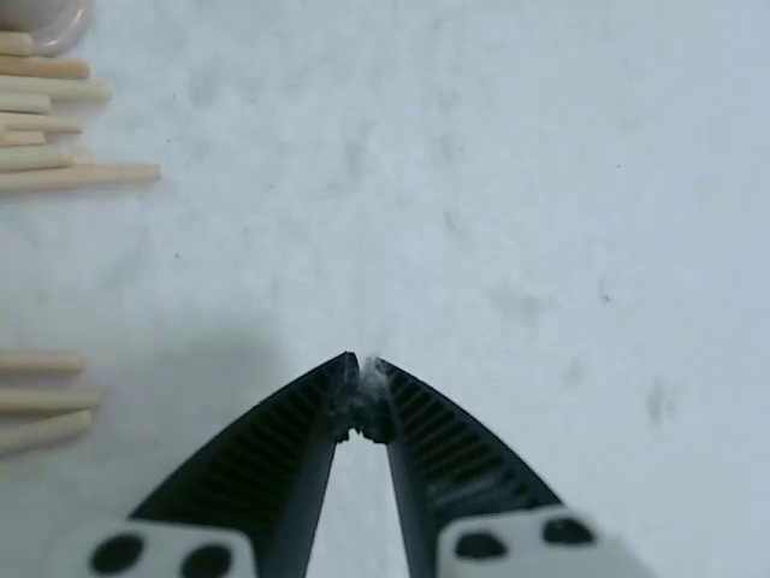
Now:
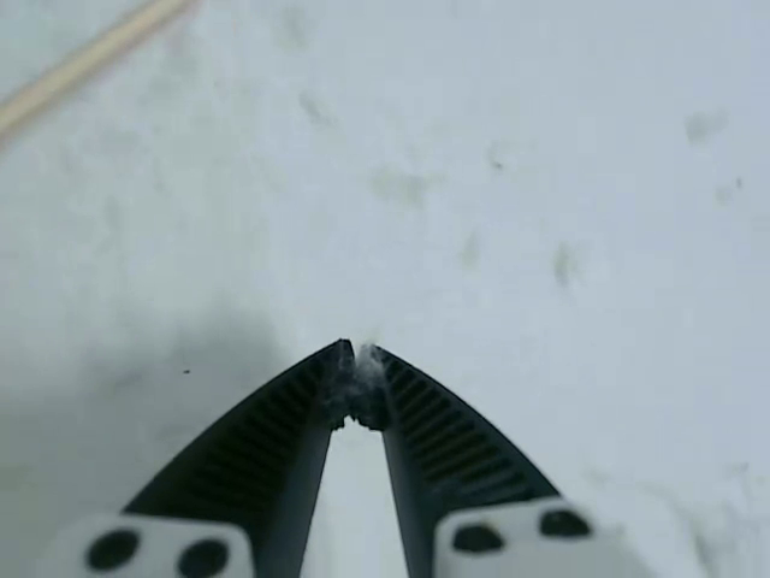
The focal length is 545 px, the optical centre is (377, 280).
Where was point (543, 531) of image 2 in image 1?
on the gripper
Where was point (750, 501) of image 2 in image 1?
out of view
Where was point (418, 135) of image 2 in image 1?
[534, 257]
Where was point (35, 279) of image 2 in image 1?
[201, 337]
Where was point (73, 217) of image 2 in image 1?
[241, 287]
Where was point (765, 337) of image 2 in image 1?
out of view
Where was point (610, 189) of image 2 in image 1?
[701, 332]
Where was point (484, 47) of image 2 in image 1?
[601, 187]
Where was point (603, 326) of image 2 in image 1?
[682, 464]
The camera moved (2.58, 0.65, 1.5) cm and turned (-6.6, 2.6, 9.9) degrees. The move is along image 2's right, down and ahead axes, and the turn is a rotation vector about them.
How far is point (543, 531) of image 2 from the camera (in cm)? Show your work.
In image 1: it moves with the camera, so can't triangulate
Estimated depth ~ 7.8 cm
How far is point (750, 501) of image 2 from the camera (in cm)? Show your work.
In image 1: out of view, so can't triangulate
Estimated depth ~ 17.0 cm
